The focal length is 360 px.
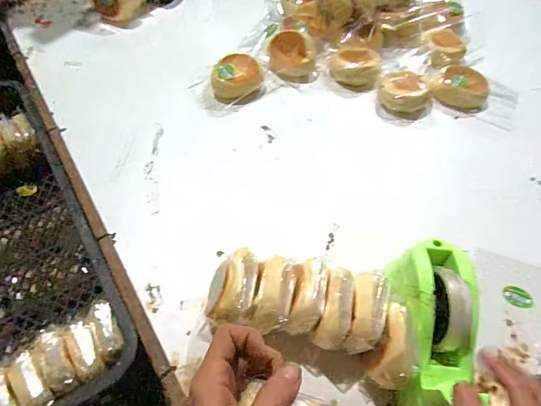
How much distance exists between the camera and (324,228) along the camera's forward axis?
1.811 feet

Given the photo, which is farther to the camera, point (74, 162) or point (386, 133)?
point (386, 133)

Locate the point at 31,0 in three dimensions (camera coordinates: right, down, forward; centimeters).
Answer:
(-58.1, -49.2, 88.1)

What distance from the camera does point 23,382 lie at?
1.545 feet

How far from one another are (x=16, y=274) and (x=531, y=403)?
75.2 cm

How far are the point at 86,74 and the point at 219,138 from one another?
326 mm

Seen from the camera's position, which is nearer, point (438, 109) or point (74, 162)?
point (74, 162)

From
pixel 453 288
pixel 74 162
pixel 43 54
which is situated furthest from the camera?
pixel 43 54

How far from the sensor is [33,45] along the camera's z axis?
0.75m

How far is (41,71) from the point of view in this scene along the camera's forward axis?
709mm

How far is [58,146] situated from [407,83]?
0.62 metres

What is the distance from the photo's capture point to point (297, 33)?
0.71 m

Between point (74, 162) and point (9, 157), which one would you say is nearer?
point (74, 162)

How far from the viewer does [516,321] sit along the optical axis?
0.49 meters

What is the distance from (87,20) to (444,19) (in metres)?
0.80

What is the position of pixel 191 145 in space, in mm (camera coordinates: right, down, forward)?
(-135, -99, 623)

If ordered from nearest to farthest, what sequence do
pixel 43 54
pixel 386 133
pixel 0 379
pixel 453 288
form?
pixel 453 288 → pixel 0 379 → pixel 386 133 → pixel 43 54

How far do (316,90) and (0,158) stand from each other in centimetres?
61.3

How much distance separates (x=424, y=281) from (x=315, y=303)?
0.407 ft

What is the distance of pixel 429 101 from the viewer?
2.275ft

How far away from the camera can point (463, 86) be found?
0.69 m

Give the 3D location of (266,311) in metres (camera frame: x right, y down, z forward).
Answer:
(-0.005, 0.122, 0.407)

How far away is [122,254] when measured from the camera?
51.9cm
